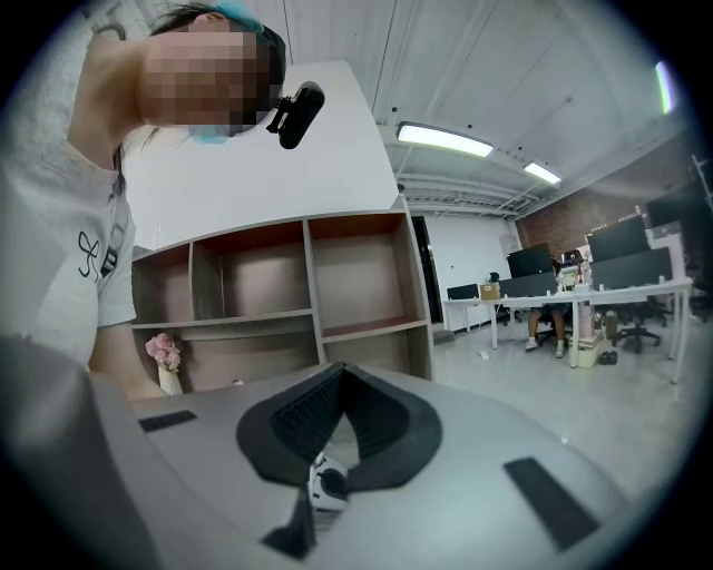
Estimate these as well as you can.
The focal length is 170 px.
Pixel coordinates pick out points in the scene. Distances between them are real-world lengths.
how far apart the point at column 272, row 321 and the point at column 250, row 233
Best guess: 22.7 centimetres.
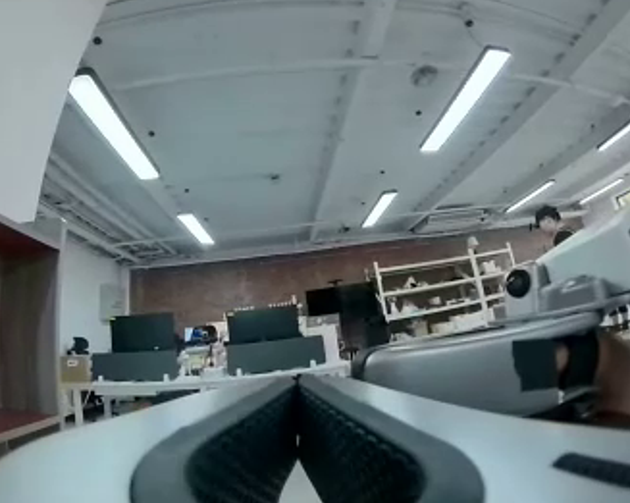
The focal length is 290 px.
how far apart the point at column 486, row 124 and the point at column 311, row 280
Best guess: 338.1 centimetres.
